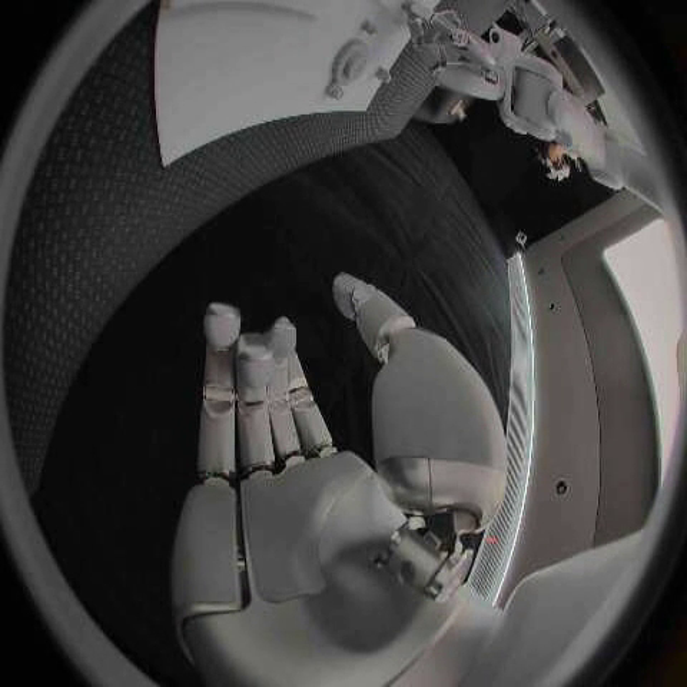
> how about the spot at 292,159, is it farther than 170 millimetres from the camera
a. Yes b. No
a. Yes
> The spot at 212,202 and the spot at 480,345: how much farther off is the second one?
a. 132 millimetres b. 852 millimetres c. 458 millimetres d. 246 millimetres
b. 852 millimetres
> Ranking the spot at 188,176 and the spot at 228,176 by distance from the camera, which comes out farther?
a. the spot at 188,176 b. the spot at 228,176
b. the spot at 228,176
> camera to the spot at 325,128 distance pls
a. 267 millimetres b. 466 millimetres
a. 267 millimetres
